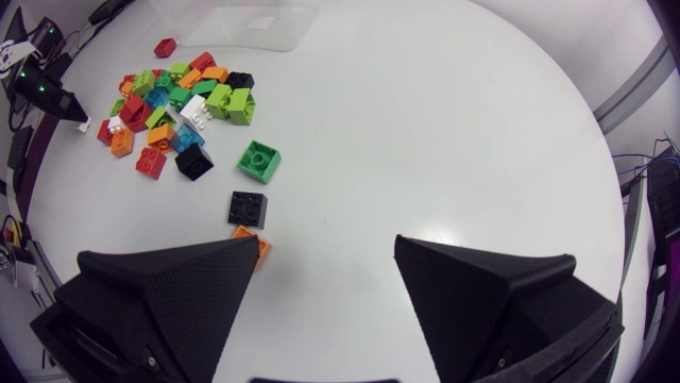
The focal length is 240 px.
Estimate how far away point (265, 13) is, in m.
0.242
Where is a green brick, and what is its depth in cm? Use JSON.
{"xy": [259, 161], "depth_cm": 24.0}
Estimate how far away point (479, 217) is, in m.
0.230
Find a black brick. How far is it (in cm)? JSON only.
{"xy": [247, 209], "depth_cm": 21.5}
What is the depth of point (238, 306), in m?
0.084
